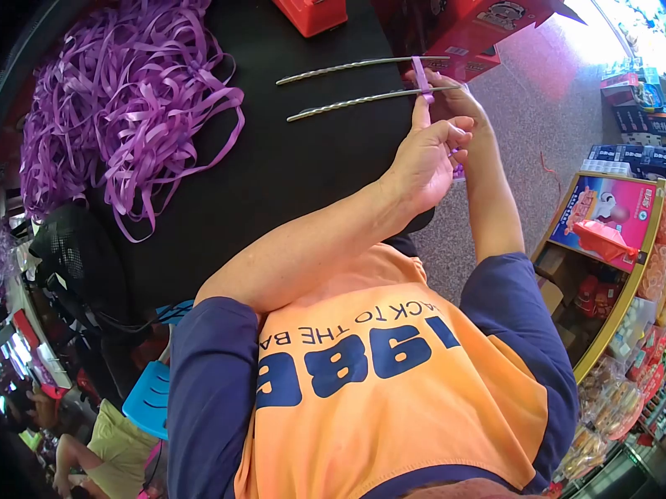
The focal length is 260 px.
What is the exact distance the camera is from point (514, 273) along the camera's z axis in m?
0.262

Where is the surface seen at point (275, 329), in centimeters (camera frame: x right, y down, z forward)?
(-5.5, 7.6, 23.1)

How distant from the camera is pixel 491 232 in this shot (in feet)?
1.063

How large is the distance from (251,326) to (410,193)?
204mm

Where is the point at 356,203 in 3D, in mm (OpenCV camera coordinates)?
(22, -45, 247)

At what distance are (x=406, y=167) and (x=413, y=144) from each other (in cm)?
2.6

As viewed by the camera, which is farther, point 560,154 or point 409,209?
point 560,154

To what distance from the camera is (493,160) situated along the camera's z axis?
11.91 inches

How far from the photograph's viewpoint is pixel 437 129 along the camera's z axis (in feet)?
0.721

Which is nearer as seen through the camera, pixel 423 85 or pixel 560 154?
pixel 423 85

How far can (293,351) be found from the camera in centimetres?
20.6

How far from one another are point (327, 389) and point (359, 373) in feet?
0.092

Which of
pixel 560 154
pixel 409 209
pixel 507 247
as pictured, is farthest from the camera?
pixel 560 154

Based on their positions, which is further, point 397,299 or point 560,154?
point 560,154

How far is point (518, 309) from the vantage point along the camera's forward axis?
0.710 ft

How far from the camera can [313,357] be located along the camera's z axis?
0.207 m

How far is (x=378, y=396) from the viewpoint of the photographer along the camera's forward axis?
0.173m

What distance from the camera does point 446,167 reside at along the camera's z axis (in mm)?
264

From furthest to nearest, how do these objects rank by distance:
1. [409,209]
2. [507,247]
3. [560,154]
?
[560,154] > [507,247] > [409,209]

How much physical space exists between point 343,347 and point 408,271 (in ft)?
0.770

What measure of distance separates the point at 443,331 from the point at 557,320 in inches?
57.32

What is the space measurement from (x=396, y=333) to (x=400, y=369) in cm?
3.9

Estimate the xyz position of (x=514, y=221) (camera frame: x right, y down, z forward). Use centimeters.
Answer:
(26.4, -4.1, 30.5)
